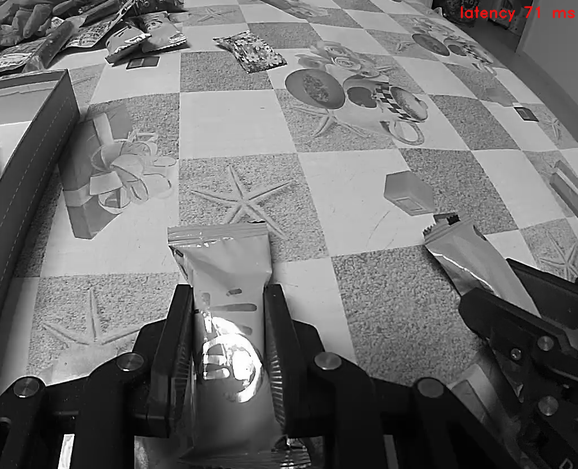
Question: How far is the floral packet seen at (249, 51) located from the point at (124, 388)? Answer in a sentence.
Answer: It comes to 23.8 cm.

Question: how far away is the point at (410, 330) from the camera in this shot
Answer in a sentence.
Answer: I'd estimate 13.0 cm.

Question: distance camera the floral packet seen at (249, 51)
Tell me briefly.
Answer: 23.0 cm or so.

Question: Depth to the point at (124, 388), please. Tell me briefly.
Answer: About 6.6 cm.

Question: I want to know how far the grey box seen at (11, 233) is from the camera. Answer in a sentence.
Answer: The camera is 11.1 cm from the grey box seen at (11, 233).

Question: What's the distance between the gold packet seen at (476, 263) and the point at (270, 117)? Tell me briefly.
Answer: 13.7 cm or so.

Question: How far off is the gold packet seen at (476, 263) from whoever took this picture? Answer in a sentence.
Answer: It's about 13.4 cm away.

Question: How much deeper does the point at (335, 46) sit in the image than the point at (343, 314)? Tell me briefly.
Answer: Looks like 13.8 cm.

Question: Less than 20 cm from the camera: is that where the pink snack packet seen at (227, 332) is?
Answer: yes

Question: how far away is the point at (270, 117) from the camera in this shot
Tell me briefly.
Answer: 19.5 cm.

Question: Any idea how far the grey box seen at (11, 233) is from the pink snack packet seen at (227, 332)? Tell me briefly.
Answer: About 10.2 cm apart.

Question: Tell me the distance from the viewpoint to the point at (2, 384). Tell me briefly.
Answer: 8.8 cm, roughly.

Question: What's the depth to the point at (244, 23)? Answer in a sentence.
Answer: That's 28.2 cm.

